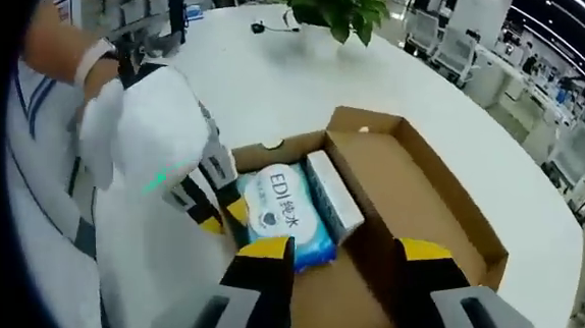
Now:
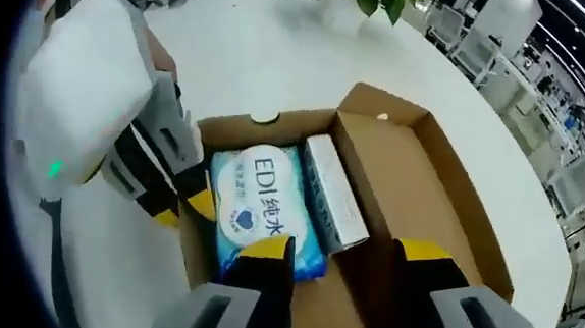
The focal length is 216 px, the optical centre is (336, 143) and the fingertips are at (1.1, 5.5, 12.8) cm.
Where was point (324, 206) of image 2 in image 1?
[328, 203]
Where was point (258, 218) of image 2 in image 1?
[279, 216]
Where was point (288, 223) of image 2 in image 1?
[302, 217]
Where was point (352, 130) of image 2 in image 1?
[340, 145]
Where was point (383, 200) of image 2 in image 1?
[371, 192]
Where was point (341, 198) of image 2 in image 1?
[340, 196]
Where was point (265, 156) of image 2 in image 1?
[277, 172]
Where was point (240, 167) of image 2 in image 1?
[259, 183]
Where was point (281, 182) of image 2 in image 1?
[292, 189]
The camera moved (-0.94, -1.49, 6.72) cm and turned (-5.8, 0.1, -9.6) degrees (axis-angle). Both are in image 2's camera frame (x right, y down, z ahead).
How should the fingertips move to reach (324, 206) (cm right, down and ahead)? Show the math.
Match in image 1: (328, 203)
Lens distortion: small
Without the rotation = (328, 203) rotated by (5.8, -0.1, 9.6) degrees = (320, 178)
Shift in y = 178 - 206 = -28 px
Pixels from centre = 178 - 143 = 35 px
Depth = (focal length * move down - pixels from centre * move ahead) / shift = (216 * (-1.49) - 35 * 6.72) / (-28) = (-321.84 - 235.2) / (-28) = -557.04 / (-28) = 19.9 cm
Right of the camera ~ -1.1 cm
Down from the camera ~ 6.0 cm
From the fingertips = (right, down, depth) - fingertips = (-1.1, 6.0, 19.9) - (1.1, 5.5, 12.8) = (-2.2, 0.5, 7.1) cm
Would the fingertips close on that exact spot? no
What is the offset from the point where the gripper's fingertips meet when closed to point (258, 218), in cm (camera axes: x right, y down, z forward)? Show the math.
Match in image 1: (279, 216)
Lens distortion: small
Without the rotation = (279, 216) rotated by (5.8, -0.1, 9.6) degrees = (271, 182)
Shift in y = 182 - 218 = -36 px
Pixels from centre = 182 - 143 = 39 px
Depth = (focal length * move down - pixels from centre * move ahead) / shift = (216 * (-1.49) - 39 * 6.72) / (-36) = (-321.84 - 262.08) / (-36) = -583.92 / (-36) = 16.2 cm
Right of the camera ~ -6.4 cm
Down from the camera ~ 6.2 cm
From the fingertips = (right, down, depth) - fingertips = (-6.4, 6.2, 16.2) - (1.1, 5.5, 12.8) = (-7.5, 0.7, 3.4) cm
Would the fingertips close on that exact spot? no
